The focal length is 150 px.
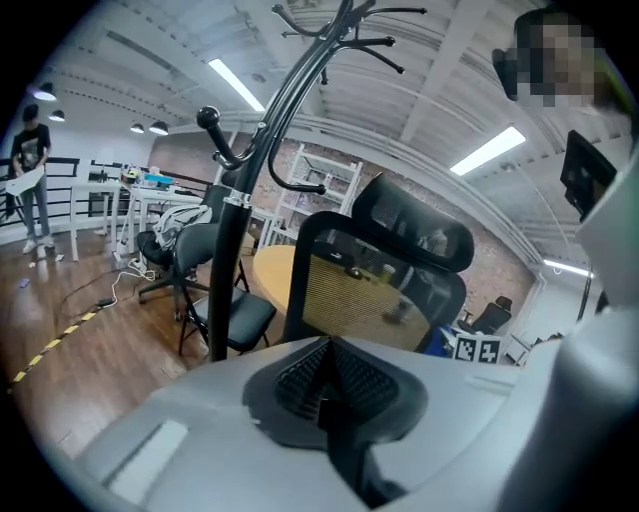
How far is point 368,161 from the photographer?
245.1cm

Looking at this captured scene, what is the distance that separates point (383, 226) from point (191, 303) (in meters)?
0.764

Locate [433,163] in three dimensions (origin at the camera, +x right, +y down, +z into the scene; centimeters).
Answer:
(176.4, -156.9, 187.9)

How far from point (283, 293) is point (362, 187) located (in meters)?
2.705

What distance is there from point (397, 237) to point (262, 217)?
2.571 metres

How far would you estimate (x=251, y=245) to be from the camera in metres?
2.431

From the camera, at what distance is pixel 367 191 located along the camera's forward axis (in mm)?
295

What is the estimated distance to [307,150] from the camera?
2.615m

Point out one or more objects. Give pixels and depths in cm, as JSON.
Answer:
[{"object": "chair", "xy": [384, 280], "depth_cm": 35.4}]

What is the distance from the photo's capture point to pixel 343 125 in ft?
6.530

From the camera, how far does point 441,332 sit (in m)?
0.330

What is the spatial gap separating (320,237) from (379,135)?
264.6 cm

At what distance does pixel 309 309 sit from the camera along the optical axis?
0.341 meters

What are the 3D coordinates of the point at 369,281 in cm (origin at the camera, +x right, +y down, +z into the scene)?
(10.8, 5.0, 35.1)

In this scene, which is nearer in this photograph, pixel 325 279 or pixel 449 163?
pixel 325 279

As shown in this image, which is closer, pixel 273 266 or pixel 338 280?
pixel 338 280

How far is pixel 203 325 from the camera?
1.736 feet
